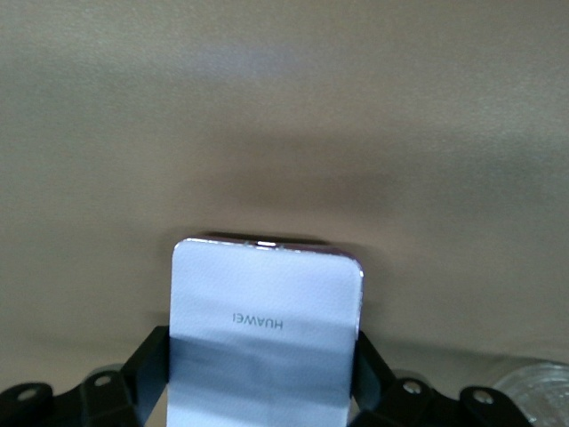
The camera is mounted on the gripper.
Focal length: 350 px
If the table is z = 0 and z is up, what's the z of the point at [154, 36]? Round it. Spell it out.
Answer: zero centimetres
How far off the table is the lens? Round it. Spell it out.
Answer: fourteen centimetres
